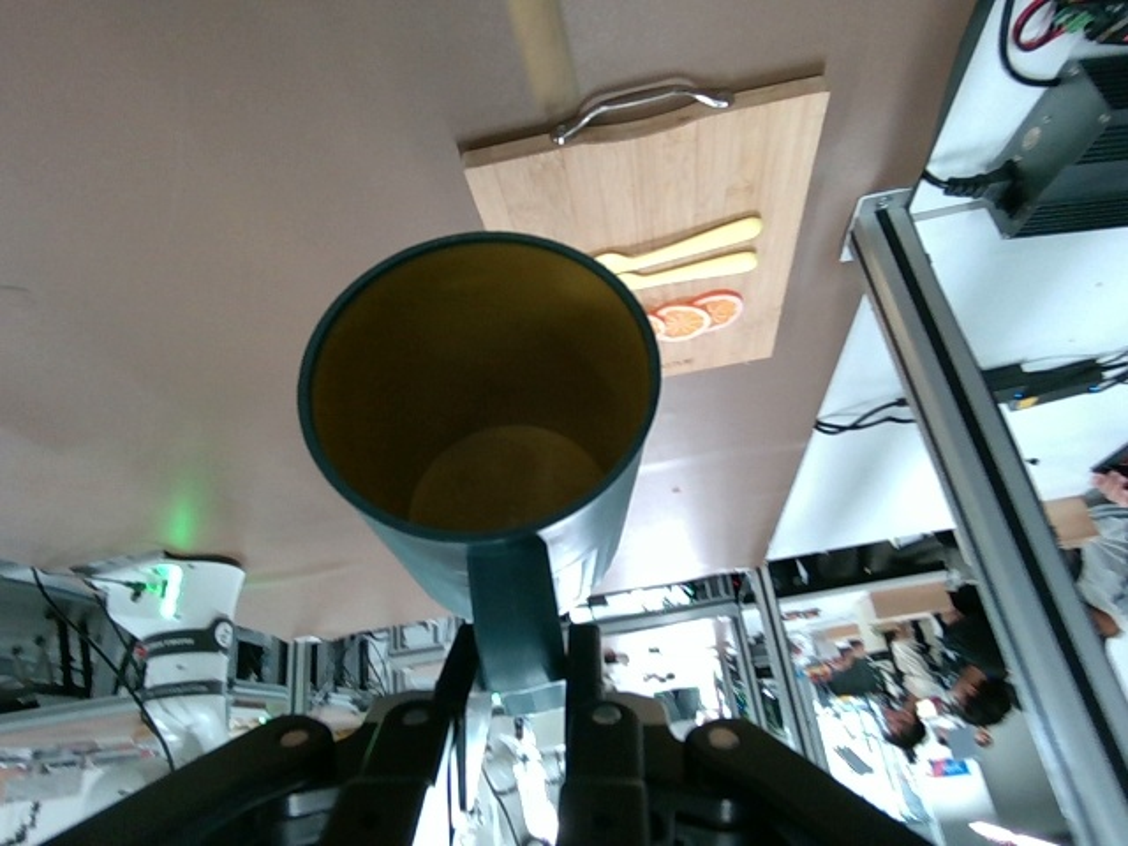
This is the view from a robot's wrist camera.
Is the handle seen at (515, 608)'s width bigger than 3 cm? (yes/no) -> No.
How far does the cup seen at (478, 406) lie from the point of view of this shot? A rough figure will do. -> 22 cm, roughly.
